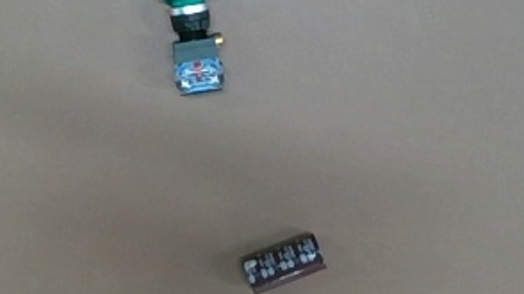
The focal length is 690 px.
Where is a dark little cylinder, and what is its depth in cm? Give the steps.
Position in the image: (284, 264)
Edges: (244, 276), (319, 249)
Size in the image = √((319 - 244)² + (276 - 249)²) = 80 px
Real size ≈ 6.3 cm
Depth = focal length · real size / size in the image = 690 · 6.3 / 80 = 54.3 cm
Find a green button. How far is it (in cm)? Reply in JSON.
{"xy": [195, 34], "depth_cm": 52.1}
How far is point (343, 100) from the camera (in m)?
0.55
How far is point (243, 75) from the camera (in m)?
0.54
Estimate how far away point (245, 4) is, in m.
0.53
